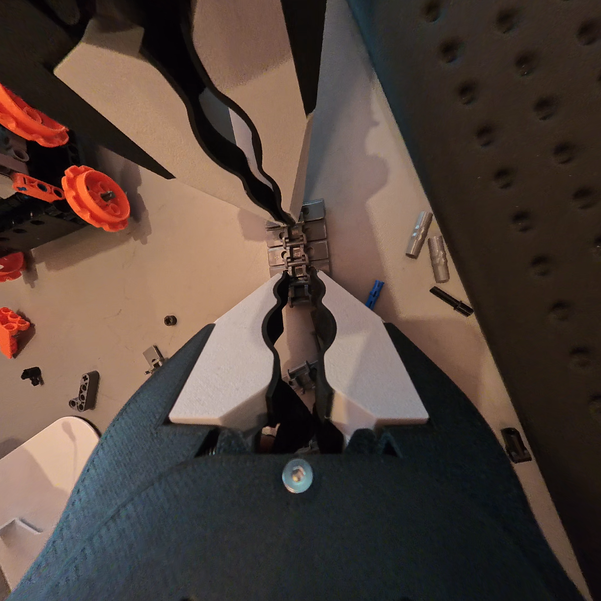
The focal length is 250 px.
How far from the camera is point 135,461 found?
55 millimetres

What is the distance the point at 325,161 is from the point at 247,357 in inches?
5.10

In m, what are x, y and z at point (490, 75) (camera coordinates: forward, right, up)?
(0.115, 0.087, 0.103)

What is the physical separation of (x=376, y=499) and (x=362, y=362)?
3.7 cm

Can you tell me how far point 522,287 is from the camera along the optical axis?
0.12 meters

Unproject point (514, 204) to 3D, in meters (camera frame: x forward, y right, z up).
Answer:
(0.116, 0.098, 0.044)

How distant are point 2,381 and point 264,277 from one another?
0.26 meters

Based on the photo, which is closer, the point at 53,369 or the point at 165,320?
the point at 165,320

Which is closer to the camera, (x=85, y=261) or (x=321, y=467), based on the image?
(x=321, y=467)

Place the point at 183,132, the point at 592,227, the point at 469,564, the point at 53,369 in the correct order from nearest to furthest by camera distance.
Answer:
the point at 469,564
the point at 183,132
the point at 592,227
the point at 53,369

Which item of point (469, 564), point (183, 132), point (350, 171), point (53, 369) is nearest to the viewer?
point (469, 564)

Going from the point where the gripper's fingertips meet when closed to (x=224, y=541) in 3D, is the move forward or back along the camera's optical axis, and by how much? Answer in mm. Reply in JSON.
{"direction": "back", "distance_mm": 110}

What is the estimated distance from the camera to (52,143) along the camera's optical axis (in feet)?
0.46

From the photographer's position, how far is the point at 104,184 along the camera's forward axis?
16.4 cm

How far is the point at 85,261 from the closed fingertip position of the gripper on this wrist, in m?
0.17

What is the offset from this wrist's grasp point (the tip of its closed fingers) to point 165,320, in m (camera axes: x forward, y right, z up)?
(0.026, -0.096, -0.030)

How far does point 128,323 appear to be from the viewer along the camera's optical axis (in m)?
0.19

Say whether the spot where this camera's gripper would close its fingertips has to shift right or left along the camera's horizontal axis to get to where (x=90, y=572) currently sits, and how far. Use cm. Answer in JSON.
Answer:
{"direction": "left", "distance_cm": 3.2}

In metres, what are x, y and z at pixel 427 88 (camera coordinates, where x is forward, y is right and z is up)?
(0.124, 0.062, 0.104)

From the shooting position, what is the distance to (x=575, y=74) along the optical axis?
0.354ft

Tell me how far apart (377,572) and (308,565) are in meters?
0.01

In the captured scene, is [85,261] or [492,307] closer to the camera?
[492,307]

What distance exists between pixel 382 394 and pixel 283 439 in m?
0.11

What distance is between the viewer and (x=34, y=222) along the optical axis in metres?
0.16

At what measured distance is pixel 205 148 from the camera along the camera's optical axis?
0.09 m

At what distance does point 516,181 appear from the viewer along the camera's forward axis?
0.12 meters

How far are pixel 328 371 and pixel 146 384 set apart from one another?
0.172 ft
